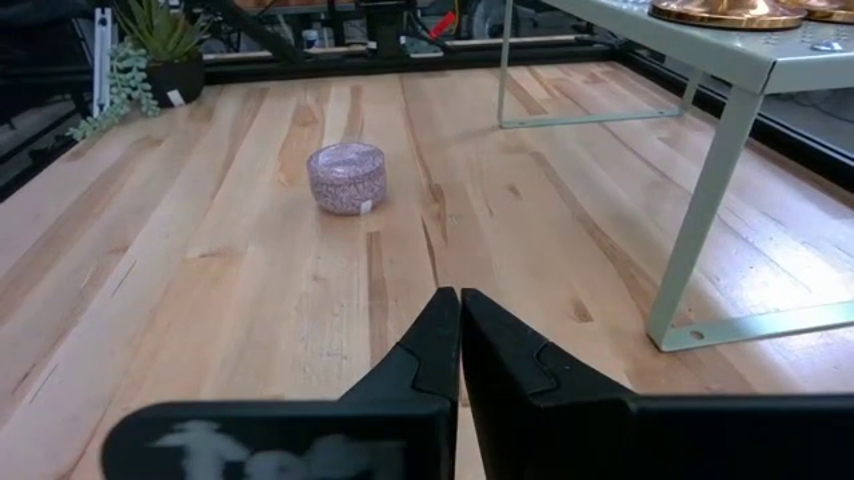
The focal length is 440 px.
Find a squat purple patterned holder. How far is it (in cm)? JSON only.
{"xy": [348, 164], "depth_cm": 33.4}
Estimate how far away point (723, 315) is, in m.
0.256
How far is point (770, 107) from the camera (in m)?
0.455
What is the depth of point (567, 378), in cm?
6.4
